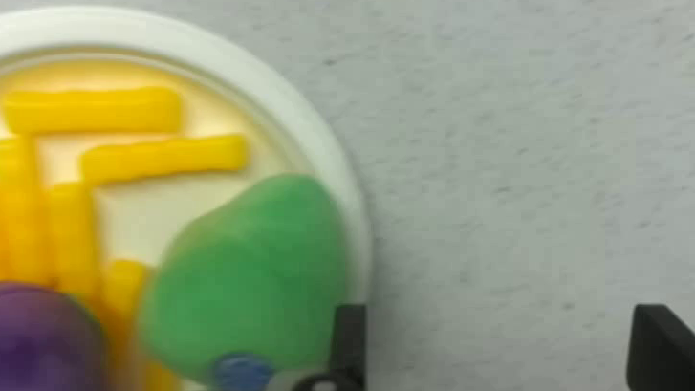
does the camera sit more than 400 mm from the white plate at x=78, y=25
no
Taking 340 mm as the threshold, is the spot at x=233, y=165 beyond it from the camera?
no
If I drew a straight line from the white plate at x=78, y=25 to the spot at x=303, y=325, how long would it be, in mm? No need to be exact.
110 mm
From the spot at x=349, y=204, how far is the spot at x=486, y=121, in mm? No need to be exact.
60 mm
